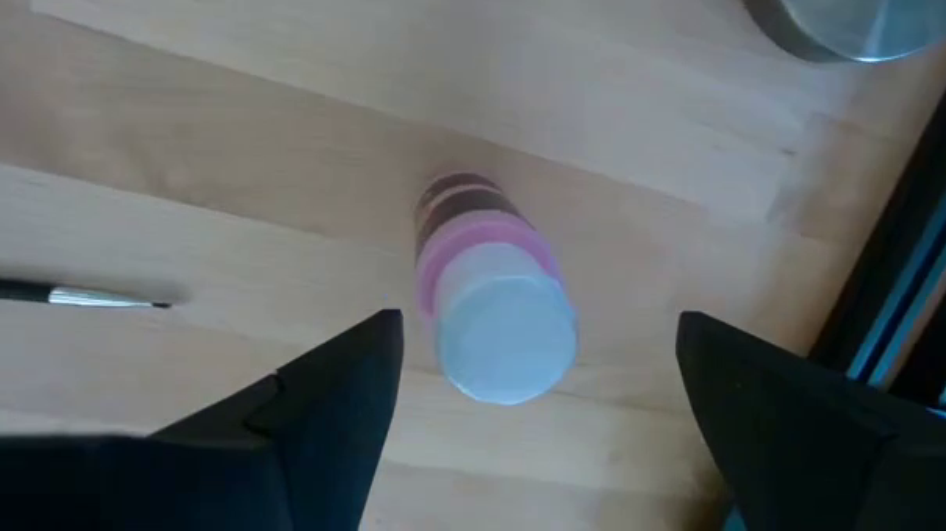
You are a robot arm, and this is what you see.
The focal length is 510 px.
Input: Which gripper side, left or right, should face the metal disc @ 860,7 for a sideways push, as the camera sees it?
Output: right
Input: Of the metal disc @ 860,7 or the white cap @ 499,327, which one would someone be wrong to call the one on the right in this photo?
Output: the white cap
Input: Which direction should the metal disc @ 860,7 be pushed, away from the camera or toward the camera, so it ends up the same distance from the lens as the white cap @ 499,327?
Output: toward the camera
